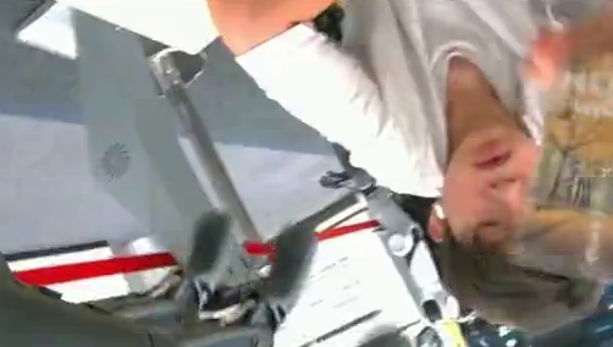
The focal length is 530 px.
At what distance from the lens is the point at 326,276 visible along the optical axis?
26.291 feet

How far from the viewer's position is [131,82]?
1.56m

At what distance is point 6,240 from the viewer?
3.29 meters

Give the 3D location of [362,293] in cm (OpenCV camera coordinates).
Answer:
(84.0, 181.4, 780.8)

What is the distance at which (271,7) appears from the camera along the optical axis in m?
0.58

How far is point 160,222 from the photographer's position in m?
1.48

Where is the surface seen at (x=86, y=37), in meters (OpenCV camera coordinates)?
(-0.654, -0.402, 1.625)

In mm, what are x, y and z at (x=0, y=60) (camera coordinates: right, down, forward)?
(-1056, -387, 1883)

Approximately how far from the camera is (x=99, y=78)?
1.56 metres

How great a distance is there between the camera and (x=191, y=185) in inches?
60.67

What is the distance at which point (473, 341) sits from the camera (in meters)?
2.07

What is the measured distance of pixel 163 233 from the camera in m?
1.48
